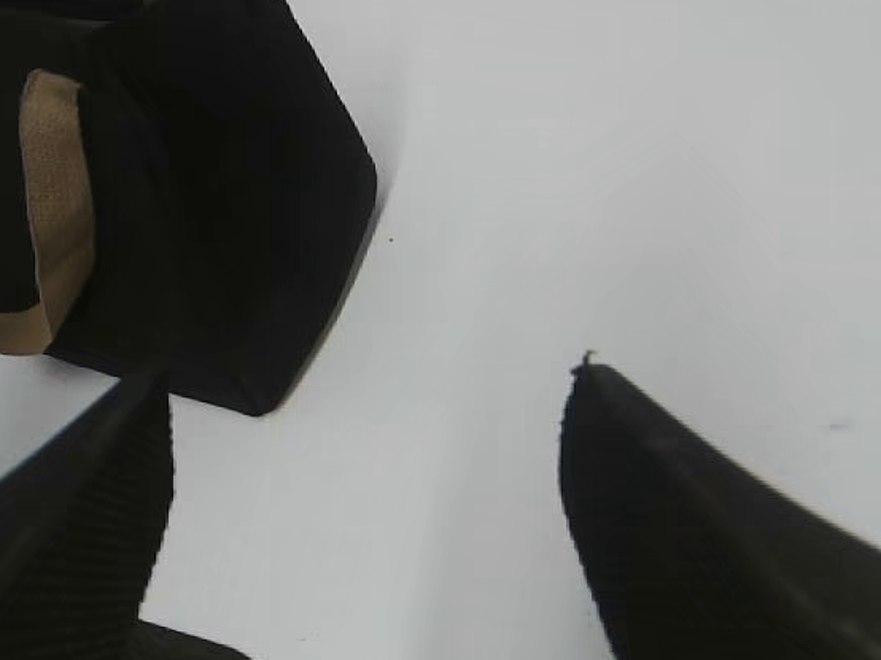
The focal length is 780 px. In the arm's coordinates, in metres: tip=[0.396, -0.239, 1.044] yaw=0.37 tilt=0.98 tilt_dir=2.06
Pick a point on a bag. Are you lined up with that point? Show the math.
Bag: pixel (229, 155)
Going straight down, the gripper lands at: (461, 631)
Gap right in the image: about -0.075 m
Gap up in the image: about 0.165 m
Image right, in the arm's axes = (cos(yaw), sin(yaw)) = (cos(0.37), sin(0.37)) = (0.932, 0.362)
Image up, in the arm's axes = (-sin(yaw), cos(yaw)) = (-0.362, 0.932)
Move = gap right * image right + gap up * image up = -0.075 * (0.932, 0.362) + 0.165 * (-0.362, 0.932) = (-0.130, 0.127) m
Target = tip + move = (0.396, -0.239) + (-0.130, 0.127) = (0.266, -0.112) m
Length of the move = sqrt((-0.130)^2 + 0.127^2) = 0.182 m
Lined up (within 0.02 m)? 0.182 >= 0.02, so no
